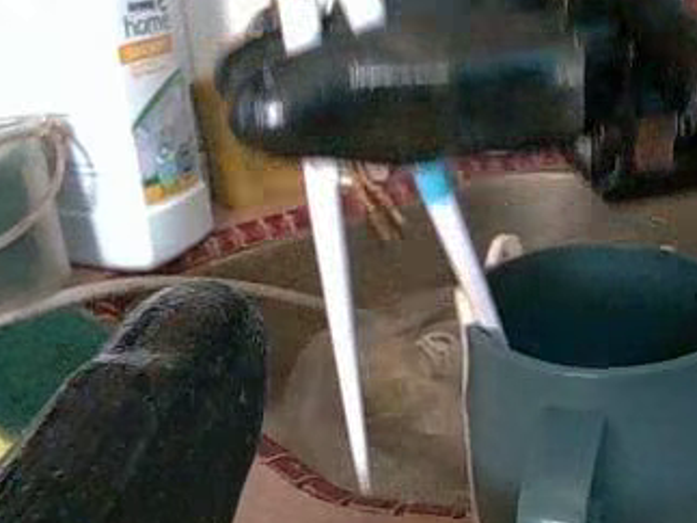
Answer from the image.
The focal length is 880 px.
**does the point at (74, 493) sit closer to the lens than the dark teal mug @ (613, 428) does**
Yes.

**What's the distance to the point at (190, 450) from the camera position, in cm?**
8 cm.

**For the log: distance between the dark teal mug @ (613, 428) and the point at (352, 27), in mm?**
112 mm.

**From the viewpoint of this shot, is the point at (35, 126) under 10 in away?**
No.

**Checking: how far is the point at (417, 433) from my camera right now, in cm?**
51 cm.

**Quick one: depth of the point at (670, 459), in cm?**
21 cm.

